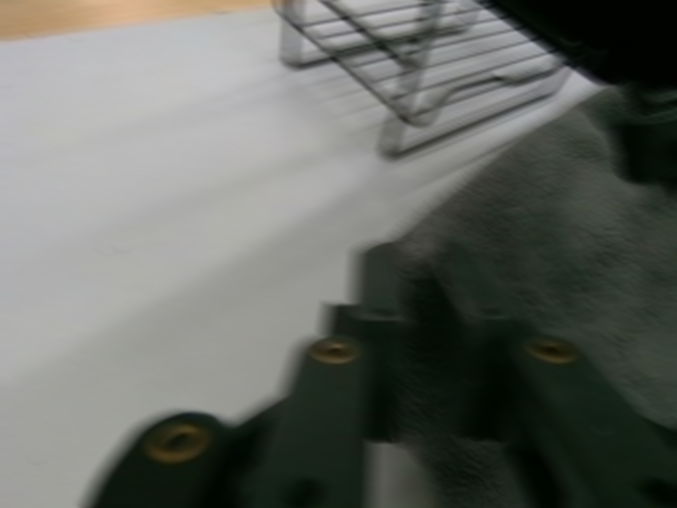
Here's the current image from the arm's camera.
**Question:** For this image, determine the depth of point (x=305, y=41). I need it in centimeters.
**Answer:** 35.7

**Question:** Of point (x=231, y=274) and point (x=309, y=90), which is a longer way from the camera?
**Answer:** point (x=309, y=90)

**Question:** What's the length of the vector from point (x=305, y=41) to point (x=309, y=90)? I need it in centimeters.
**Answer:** 6.4

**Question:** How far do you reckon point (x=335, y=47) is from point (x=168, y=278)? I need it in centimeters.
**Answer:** 24.0

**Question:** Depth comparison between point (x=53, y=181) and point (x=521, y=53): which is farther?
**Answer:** point (x=521, y=53)

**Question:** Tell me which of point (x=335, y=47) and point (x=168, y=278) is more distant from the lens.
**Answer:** point (x=335, y=47)

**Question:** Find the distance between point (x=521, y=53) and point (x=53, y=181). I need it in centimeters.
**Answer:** 39.6

